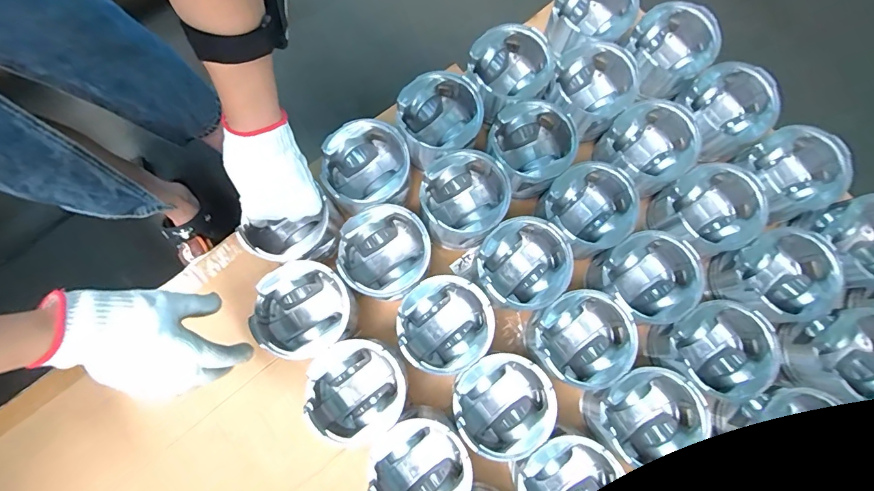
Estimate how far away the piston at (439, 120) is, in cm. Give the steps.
Endpoints: (401, 132), (480, 93)
True span ~ 11.7 cm
Span in pixels = sqrt((480 - 401)**2 + (132 - 93)**2) = 88 px
Focal length ~ 410 px
Depth = focal length * true span / span in pixels = 410 * 11.7 / 88 = 54.5 cm
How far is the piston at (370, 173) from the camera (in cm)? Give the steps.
Endpoints: (356, 119), (356, 214)
True span ~ 12.3 cm
Span in pixels = 214 - 119 = 95 px
Depth = focal length * true span / span in pixels = 410 * 12.3 / 95 = 53.1 cm
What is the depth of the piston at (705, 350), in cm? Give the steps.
Endpoints: (646, 350), (781, 350)
True span ~ 16.5 cm
Span in pixels = 781 - 646 = 135 px
Depth = focal length * true span / span in pixels = 410 * 16.5 / 135 = 50.1 cm
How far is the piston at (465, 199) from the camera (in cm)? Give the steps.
Endpoints: (466, 149), (466, 250)
True span ~ 13.2 cm
Span in pixels = 250 - 149 = 101 px
Depth = focal length * true span / span in pixels = 410 * 13.2 / 101 = 53.6 cm
